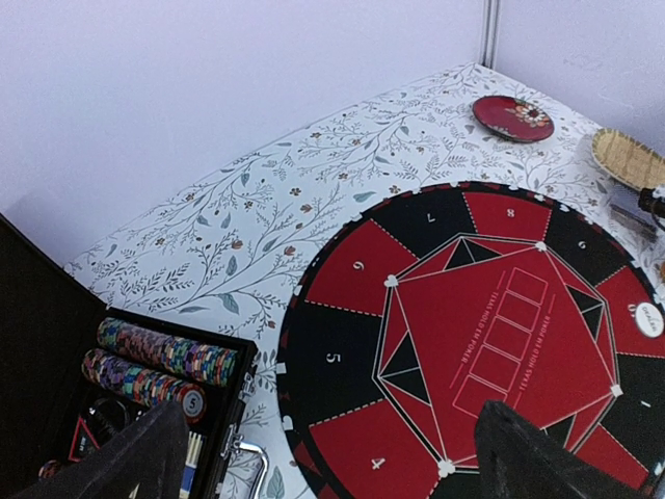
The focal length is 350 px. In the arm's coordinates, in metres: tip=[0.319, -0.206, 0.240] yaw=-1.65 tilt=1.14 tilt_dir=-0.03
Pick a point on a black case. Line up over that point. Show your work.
Black case: pixel (52, 316)
Spot straight below the gripper: (355, 469)
Offset right in the image ~ -0.332 m
Offset up in the image ~ 0.116 m
Image right, in the arm's axes = (cos(yaw), sin(yaw)) = (cos(-1.65), sin(-1.65)) = (-0.079, -0.997)
Image up, in the arm's axes = (-sin(yaw), cos(yaw)) = (0.997, -0.079)
Move = offset right * image right + offset up * image up = -0.332 * (-0.079, -0.997) + 0.116 * (0.997, -0.079) = (0.142, 0.322) m
Goal = tip + move = (0.319, -0.206) + (0.142, 0.322) = (0.461, 0.116) m
Distance to move = sqrt(0.142**2 + 0.322**2) = 0.352 m
Lined up to begin with (within 0.02 m)? 0.352 >= 0.02, so no
